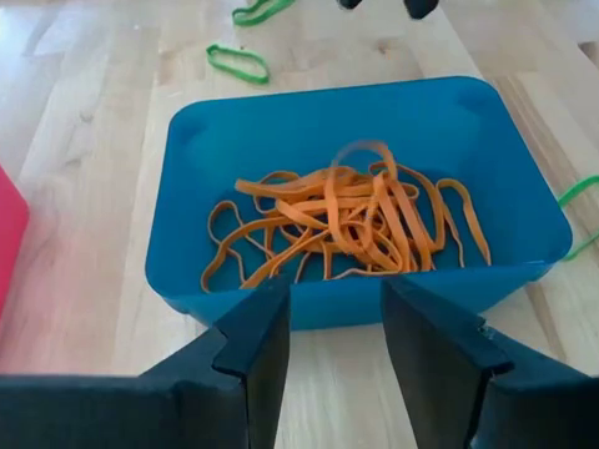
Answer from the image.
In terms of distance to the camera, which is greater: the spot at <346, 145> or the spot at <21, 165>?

The spot at <21, 165>.

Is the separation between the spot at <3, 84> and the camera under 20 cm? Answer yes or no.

No.

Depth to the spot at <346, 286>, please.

16.9 cm.

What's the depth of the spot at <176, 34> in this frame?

40.7 cm.

